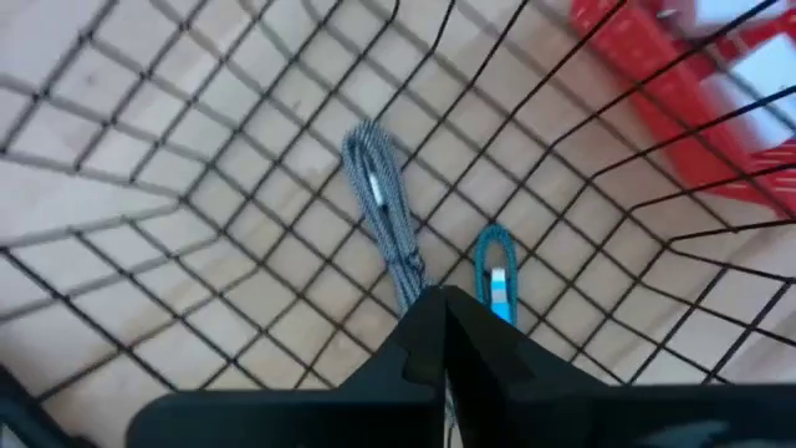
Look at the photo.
required lateral move for the white block at <764, 69>: Right.
the white block at <764, 69> ahead of fingertips along the approach axis: 11.1 centimetres.
